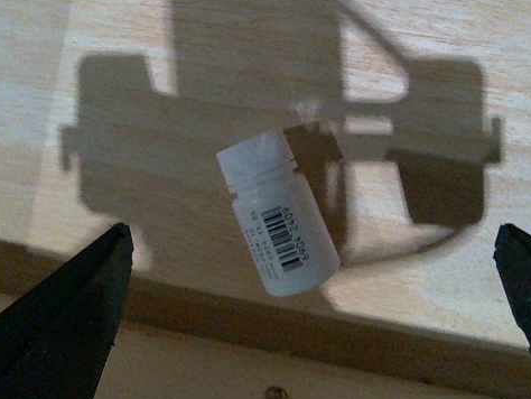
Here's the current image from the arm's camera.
1. Is the medicine bottle at (277, 215) within a radius of 2 cm around the gripper fingertips?
no
